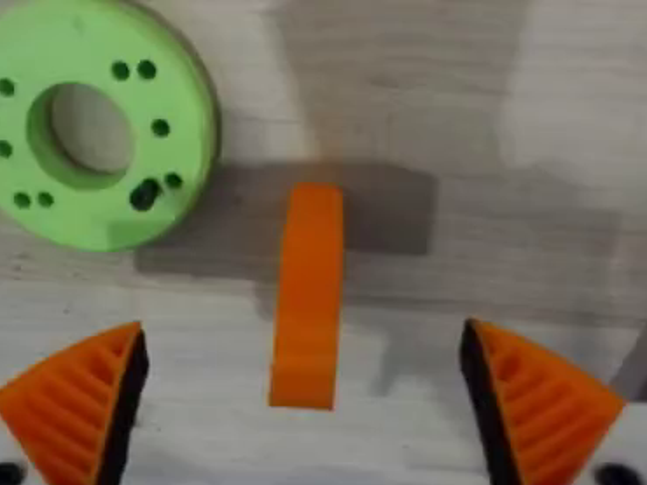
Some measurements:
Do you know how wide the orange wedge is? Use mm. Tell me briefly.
roughly 20 mm

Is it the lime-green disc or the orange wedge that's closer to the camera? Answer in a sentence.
The orange wedge is in front.

